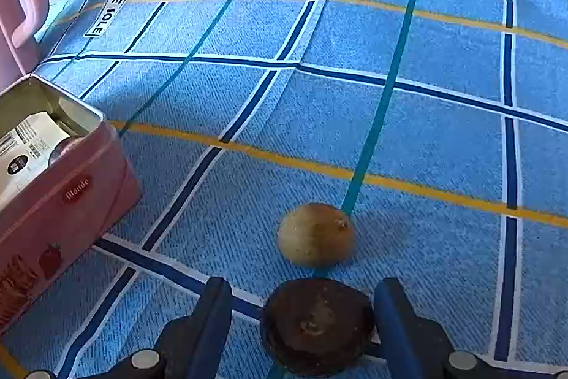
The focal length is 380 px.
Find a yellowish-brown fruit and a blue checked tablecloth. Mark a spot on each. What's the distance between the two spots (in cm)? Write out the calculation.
Yellowish-brown fruit: at (316, 235), depth ≈ 13.7 cm
Blue checked tablecloth: at (480, 62), depth ≈ 22.5 cm
Gap in the image plane ≈ 15.6 cm
Depth gap = 22.5 − 13.7 = 8.8 cm
Total distance = √(gap in the image plane² + depth gap²) = √(15.6² + 8.8²) = 17.9 cm
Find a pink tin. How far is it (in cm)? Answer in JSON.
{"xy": [8, 258], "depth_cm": 12.6}
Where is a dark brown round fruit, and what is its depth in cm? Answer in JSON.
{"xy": [318, 335], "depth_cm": 11.0}
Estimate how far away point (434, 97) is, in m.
0.211
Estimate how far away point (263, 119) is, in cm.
21.4
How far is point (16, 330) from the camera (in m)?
0.131
